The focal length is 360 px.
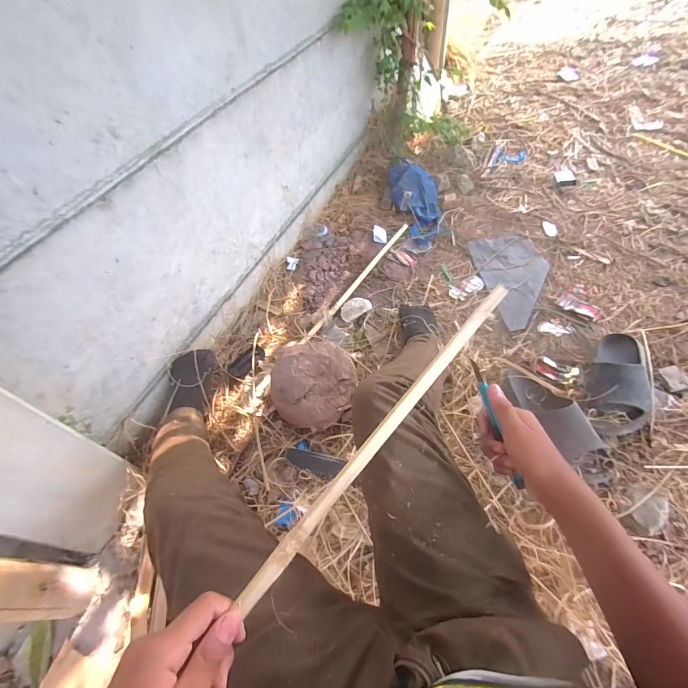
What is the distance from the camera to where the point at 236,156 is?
896 mm

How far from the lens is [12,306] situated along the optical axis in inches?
22.56

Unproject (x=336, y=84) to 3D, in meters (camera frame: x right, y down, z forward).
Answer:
(-0.025, -0.862, 1.192)

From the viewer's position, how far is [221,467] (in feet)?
2.834

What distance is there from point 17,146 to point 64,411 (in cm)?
45.9

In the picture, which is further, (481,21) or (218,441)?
(481,21)

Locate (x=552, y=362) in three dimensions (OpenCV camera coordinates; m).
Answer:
(0.518, 0.046, 0.893)

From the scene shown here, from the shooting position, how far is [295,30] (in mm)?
941

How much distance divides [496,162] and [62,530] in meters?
1.736

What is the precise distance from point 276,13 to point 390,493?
43.41 inches

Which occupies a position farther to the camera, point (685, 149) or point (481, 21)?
point (481, 21)

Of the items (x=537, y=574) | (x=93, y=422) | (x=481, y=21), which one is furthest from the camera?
(x=481, y=21)

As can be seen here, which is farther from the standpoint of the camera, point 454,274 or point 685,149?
point 685,149

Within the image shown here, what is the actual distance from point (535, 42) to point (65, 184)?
7.988ft

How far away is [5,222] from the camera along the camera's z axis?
0.529m

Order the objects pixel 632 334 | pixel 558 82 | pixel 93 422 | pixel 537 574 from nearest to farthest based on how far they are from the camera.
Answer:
pixel 537 574 < pixel 93 422 < pixel 632 334 < pixel 558 82

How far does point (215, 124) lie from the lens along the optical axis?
2.649 ft

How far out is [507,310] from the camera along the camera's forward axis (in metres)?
1.022

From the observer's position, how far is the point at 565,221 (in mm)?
1185

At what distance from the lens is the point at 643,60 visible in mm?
1629

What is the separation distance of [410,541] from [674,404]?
0.723 meters

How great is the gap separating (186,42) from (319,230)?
0.660 meters

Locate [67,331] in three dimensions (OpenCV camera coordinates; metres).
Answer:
(-0.510, -0.022, 0.662)
